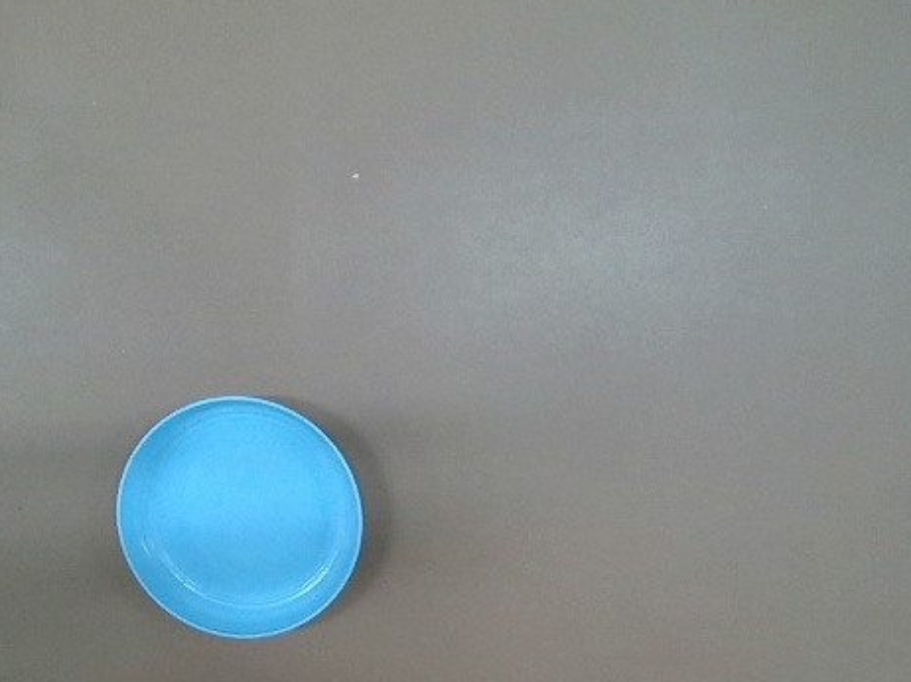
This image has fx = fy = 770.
- width of the blue plate (cm): 20
- lens-to-blue plate distance (cm): 62
